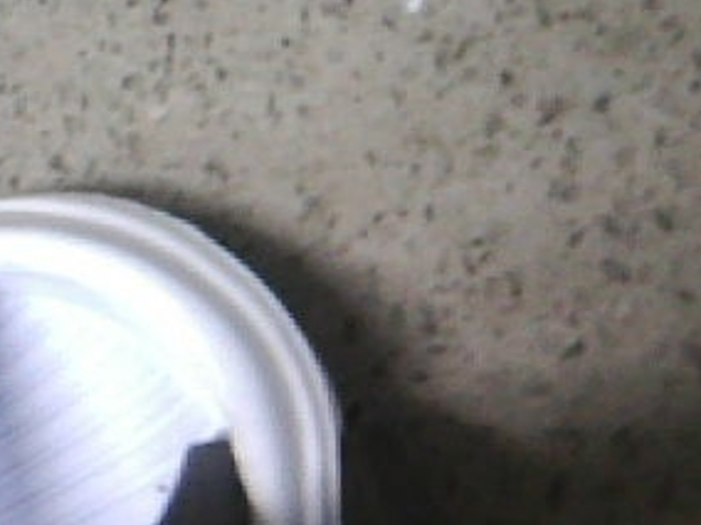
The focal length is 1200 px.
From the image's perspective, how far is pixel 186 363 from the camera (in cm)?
12.9

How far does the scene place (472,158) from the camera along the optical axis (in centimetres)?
13.0

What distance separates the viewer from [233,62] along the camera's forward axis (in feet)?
0.483

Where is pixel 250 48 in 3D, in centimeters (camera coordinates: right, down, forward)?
(-1.2, -2.6, 14.6)

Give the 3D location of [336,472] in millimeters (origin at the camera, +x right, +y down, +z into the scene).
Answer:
(-1, 18, 106)

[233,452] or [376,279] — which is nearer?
[233,452]

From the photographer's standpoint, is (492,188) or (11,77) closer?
(492,188)

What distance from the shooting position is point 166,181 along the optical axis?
151 mm

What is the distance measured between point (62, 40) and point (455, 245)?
0.220ft

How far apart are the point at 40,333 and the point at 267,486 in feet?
0.173

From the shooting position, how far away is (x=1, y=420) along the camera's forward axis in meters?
0.147

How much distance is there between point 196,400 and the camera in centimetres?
13.2

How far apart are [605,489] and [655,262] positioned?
0.022 metres

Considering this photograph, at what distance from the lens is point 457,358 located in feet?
0.421

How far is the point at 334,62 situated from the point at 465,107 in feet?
0.060

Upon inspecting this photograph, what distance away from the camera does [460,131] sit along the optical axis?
131 mm

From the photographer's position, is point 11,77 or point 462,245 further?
point 11,77

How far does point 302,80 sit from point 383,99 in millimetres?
12

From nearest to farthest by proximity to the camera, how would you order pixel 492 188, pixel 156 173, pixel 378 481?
pixel 378 481 → pixel 492 188 → pixel 156 173

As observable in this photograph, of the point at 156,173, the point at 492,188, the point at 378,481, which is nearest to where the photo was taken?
the point at 378,481

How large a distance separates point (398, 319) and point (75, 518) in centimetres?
4.6

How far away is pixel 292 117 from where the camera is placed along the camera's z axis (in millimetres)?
142

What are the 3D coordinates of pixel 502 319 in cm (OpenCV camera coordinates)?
(1.6, 0.6, 12.6)
